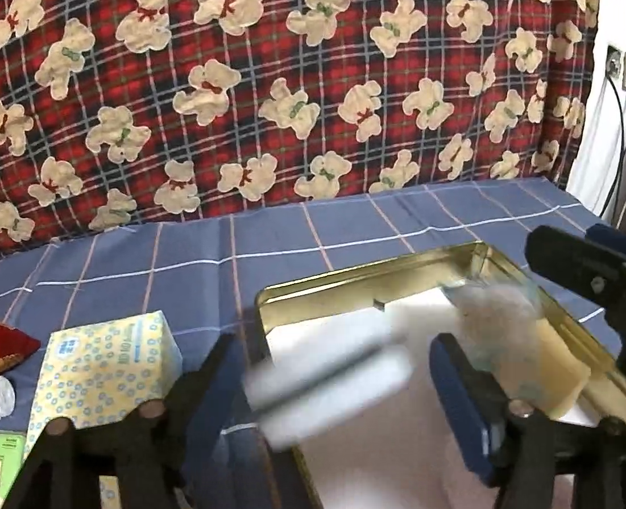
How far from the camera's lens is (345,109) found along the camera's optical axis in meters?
0.397

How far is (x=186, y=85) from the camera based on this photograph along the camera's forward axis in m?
0.319

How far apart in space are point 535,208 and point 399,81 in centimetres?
26.7

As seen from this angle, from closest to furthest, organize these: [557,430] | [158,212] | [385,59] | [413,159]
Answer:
[557,430]
[385,59]
[158,212]
[413,159]

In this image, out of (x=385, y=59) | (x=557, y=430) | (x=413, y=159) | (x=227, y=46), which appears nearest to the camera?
(x=557, y=430)

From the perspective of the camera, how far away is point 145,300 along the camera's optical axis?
0.296 metres

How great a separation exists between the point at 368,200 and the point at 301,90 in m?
0.166

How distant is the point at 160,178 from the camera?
1.231ft

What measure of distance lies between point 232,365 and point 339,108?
36.2 centimetres

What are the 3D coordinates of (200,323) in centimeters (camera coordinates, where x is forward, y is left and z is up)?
(27.2, 9.2, -5.6)

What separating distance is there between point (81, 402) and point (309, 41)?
1.259 ft

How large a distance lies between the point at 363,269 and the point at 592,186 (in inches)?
27.94

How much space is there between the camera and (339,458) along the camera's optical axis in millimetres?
176

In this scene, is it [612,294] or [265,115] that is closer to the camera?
[612,294]

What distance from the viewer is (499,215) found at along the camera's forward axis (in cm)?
41.1

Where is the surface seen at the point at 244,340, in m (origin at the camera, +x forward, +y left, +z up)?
(0.255, 0.053, -0.065)

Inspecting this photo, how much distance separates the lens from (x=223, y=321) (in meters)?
0.274

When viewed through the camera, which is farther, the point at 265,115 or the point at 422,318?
the point at 265,115

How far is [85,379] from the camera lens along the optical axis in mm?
157

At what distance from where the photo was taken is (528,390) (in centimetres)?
16.0

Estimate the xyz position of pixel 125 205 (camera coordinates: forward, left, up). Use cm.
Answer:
(37.9, 23.0, 5.9)

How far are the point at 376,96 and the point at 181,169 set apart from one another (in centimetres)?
25.2

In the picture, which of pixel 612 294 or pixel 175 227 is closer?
pixel 612 294
